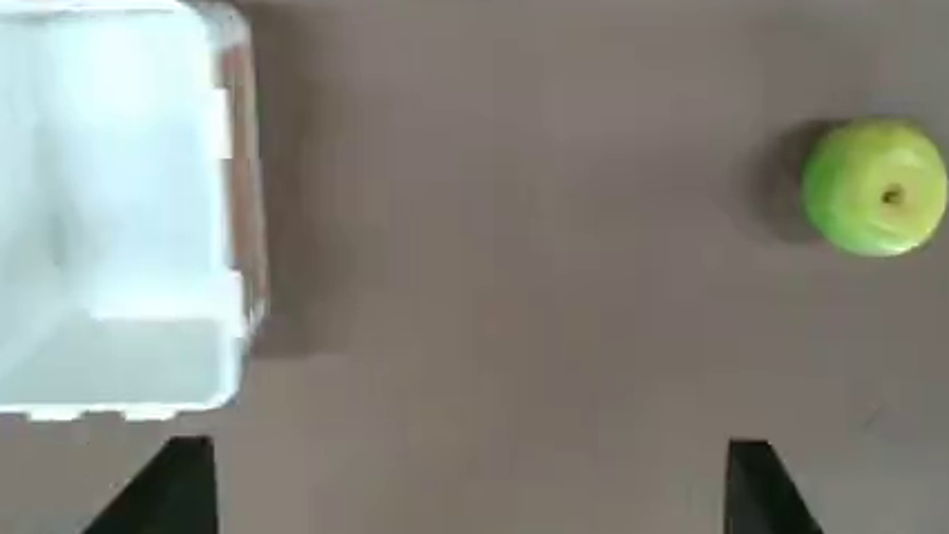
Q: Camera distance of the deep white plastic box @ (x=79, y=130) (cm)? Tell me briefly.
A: Measured from the camera, the deep white plastic box @ (x=79, y=130) is 52.6 centimeters away.
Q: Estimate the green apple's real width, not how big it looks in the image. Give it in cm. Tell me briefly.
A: To fit around the green apple, the fingers should spread 8.1 centimeters.
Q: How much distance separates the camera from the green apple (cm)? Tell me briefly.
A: Relative to the camera, the green apple sits at a depth of 49.6 centimeters.
